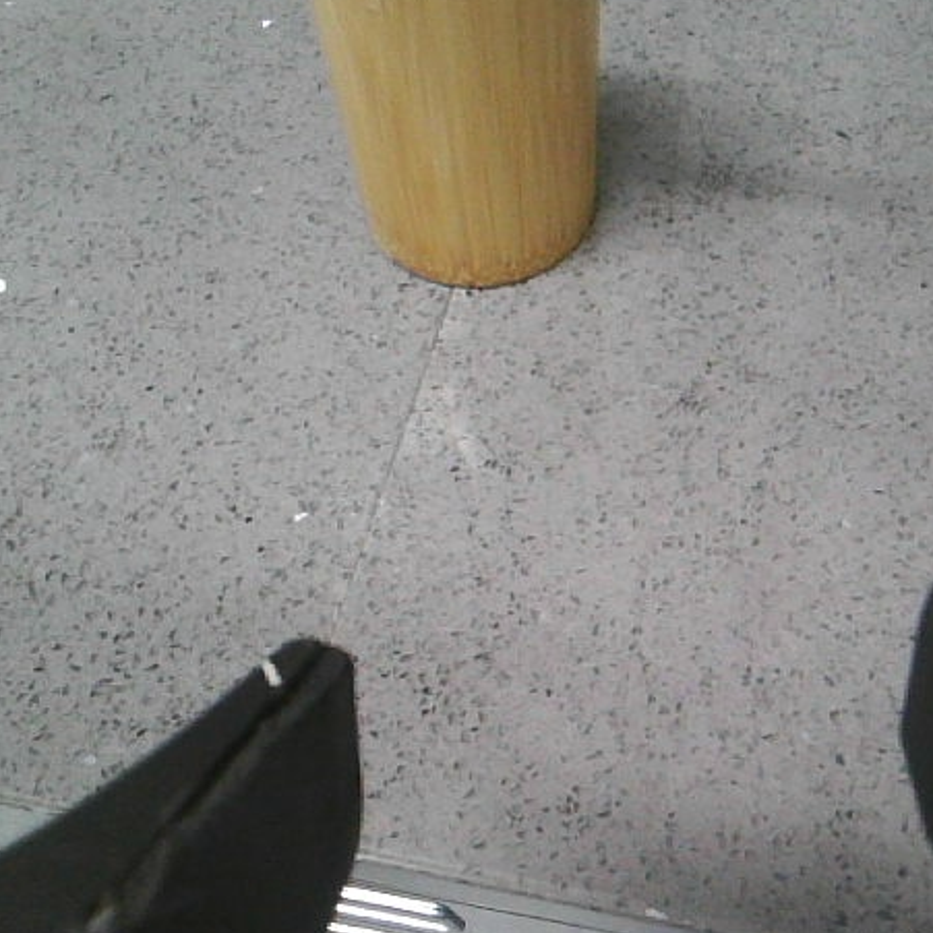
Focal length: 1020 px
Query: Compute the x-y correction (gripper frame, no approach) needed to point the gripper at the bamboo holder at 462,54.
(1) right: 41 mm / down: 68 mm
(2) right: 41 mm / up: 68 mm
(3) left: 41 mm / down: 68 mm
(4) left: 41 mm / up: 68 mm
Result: 4
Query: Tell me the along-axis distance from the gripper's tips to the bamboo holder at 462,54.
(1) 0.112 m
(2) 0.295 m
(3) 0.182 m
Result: 3
